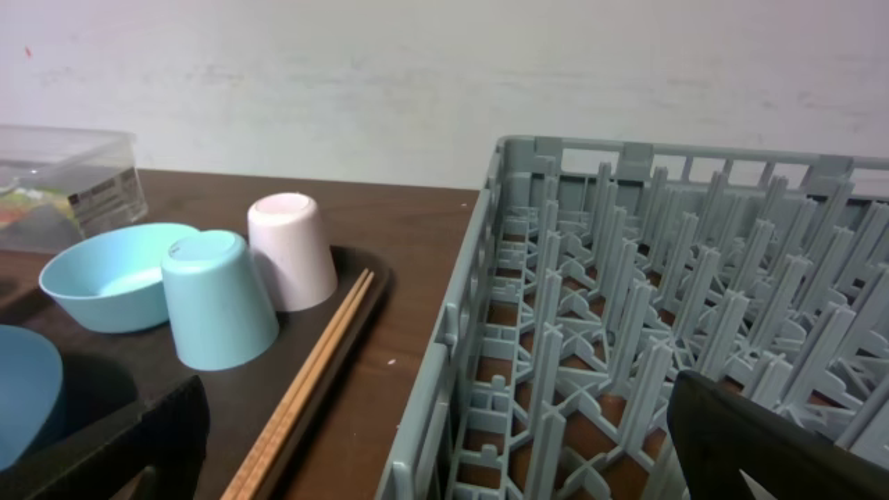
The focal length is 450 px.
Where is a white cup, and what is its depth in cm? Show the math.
Pixel: (288, 238)
Opposite edges: (275, 195), (307, 307)
Span in pixels = √((307 - 275)² + (307 - 195)²) = 116 px
True span ≈ 9.9 cm
Depth = focal length · true span / span in pixels = 450 · 9.9 / 116 = 38.4 cm
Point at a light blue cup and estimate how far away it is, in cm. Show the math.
Pixel: (224, 321)
Opposite edges: (193, 234), (236, 365)
Span in pixels = √((236 - 193)² + (365 - 234)²) = 138 px
True span ≈ 10.0 cm
Depth = focal length · true span / span in pixels = 450 · 10.0 / 138 = 32.6 cm
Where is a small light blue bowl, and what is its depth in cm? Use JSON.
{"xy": [100, 278], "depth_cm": 40.4}
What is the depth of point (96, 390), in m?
0.31
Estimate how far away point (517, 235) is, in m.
0.49
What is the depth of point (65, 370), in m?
0.33
